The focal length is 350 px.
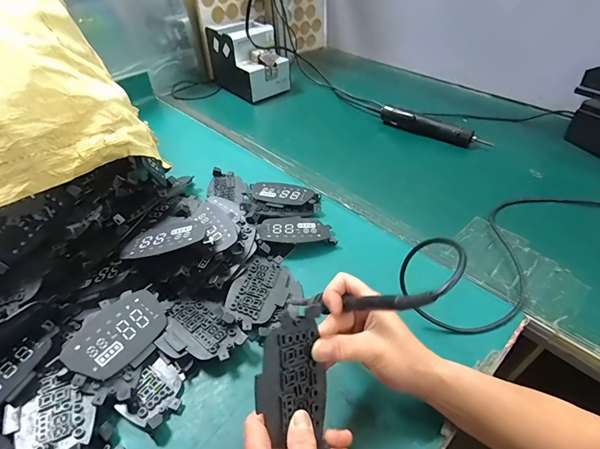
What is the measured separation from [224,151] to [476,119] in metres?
0.56

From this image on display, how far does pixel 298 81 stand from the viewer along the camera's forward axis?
96.7 cm

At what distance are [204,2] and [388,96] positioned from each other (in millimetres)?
519

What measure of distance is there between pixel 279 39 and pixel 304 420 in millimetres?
1003

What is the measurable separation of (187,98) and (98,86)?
49.5 centimetres

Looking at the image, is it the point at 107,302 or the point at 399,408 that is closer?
the point at 399,408

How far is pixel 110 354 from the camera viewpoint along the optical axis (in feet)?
1.21

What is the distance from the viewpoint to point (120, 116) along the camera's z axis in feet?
1.54

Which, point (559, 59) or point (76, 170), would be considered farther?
point (559, 59)

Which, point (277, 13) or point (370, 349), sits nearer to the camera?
point (370, 349)

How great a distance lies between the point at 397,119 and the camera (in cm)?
76.4

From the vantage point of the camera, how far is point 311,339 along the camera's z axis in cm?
29.9

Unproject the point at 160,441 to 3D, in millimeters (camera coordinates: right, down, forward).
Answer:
(-133, 209, 339)

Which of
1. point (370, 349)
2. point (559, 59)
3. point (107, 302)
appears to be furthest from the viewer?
point (559, 59)

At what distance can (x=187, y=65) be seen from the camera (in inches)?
38.06

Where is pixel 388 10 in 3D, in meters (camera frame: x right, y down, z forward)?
(0.322, -0.776, 1.273)

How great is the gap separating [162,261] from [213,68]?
0.71m

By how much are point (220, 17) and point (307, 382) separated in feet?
3.13

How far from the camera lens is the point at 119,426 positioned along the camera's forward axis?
347 mm

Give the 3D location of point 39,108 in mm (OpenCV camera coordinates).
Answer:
(-289, -129, 397)

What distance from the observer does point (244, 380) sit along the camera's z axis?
380mm

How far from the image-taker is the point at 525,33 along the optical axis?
1126 millimetres

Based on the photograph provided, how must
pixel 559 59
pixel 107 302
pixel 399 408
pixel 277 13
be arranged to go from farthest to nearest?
pixel 559 59 > pixel 277 13 > pixel 107 302 > pixel 399 408
